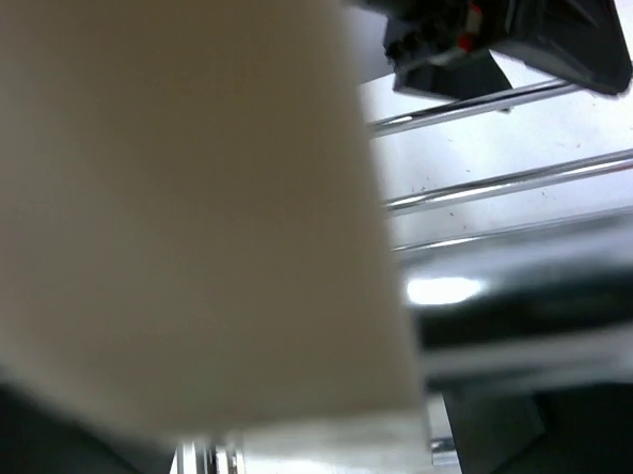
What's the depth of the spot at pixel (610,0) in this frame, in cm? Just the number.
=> 18.6
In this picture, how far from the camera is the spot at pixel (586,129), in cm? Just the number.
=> 43.0
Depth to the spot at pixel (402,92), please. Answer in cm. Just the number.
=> 28.7
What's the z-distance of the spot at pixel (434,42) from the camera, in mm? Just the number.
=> 204
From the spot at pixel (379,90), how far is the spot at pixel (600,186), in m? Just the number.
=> 0.270
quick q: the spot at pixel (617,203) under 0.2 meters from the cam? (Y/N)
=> N
